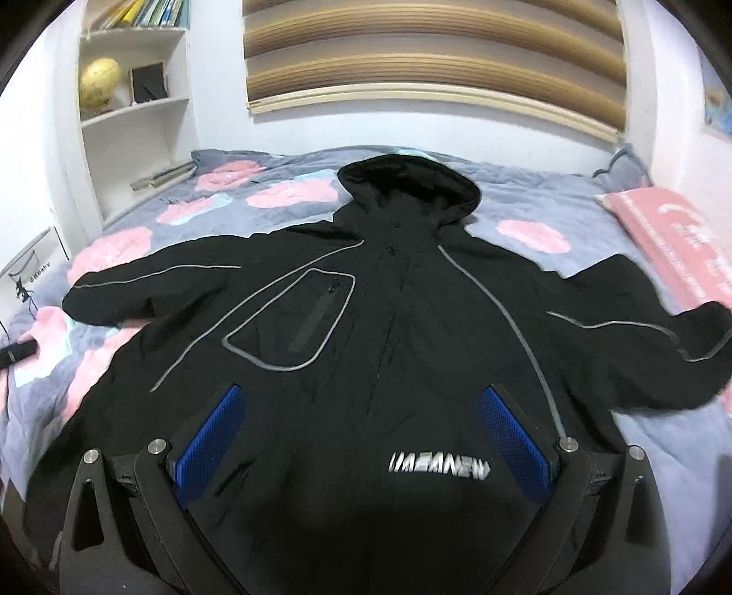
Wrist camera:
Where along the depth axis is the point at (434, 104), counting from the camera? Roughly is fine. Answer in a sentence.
Seen from the camera, the point at (434, 104) lies at a depth of 0.74 meters.
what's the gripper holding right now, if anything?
It doesn't appear to be holding anything; the jaws are open.
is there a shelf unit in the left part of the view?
Yes, there's a white shelf unit on the left.
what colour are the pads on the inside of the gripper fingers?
The finger pads are blue.
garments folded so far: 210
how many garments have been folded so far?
210 garments have been folded so far.
